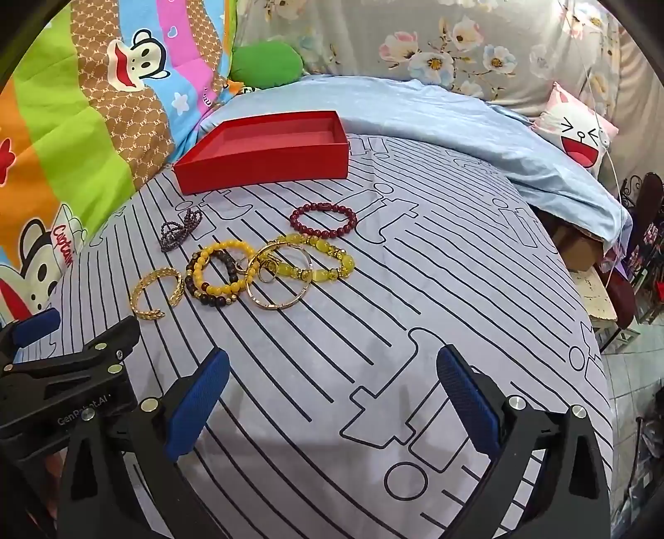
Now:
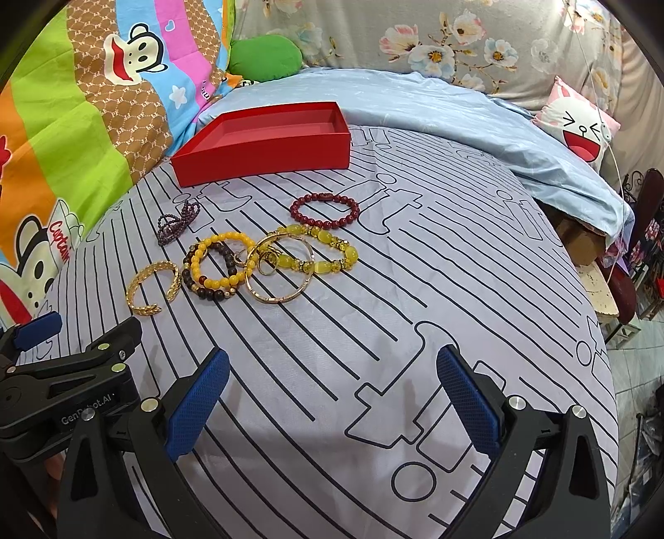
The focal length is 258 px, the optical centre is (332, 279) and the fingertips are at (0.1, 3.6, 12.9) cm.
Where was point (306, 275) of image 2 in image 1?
[305, 283]
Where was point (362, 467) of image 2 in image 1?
[356, 467]
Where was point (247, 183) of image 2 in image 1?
[248, 192]
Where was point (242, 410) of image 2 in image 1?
[242, 411]
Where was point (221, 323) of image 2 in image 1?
[222, 328]
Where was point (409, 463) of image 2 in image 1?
[401, 463]
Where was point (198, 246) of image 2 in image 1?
[201, 253]
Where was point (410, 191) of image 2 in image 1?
[407, 201]
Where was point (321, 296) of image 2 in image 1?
[319, 303]
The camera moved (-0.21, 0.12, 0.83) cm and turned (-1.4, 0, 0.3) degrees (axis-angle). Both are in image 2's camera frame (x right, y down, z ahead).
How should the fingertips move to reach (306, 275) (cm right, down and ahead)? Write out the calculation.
In image 1: (305, 283)
Lens distortion: small
Corrected for the turn = (305, 283) rotated by (1.4, 0, -0.3) degrees = (305, 277)
Parallax in y = 277 - 275 = 2 px, too small to triangulate
Estimated depth ≈ 20.1 cm
Right of the camera = (x - centre x) * depth / focal length = (306 - 332) * 20.1 / 258 = -2.0 cm
Down from the camera = (y - centre y) * depth / focal length = (275 - 279) * 20.1 / 258 = -0.3 cm
Offset = (right, down, depth) - fingertips = (-2.0, -0.3, 20.1) - (0.1, 3.6, 12.9) = (-2.1, -3.9, 7.2) cm
Would the fingertips close on that exact spot? no
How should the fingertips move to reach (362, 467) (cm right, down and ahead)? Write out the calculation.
In image 1: (356, 467)
Lens distortion: noticeable, but triangulation still works here
Corrected for the turn = (356, 467) rotated by (1.4, 0, -0.3) degrees = (357, 457)
Parallax in y = 457 - 467 = -10 px
Pixels from centre = 457 - 279 = 178 px
Depth = (focal length * move down - pixels from centre * move ahead) / parallax = (258 * 0.12 - 178 * 0.83) / (-10) = (30.96 - 147.74) / (-10) = -116.78 / (-10) = 11.7 cm
Right of the camera ≈ 1.7 cm
Down from the camera ≈ 10.8 cm
Offset = (right, down, depth) - fingertips = (1.7, 10.8, 11.7) - (0.1, 3.6, 12.9) = (1.6, 7.2, -1.2) cm
Would the fingertips close on that exact spot? no
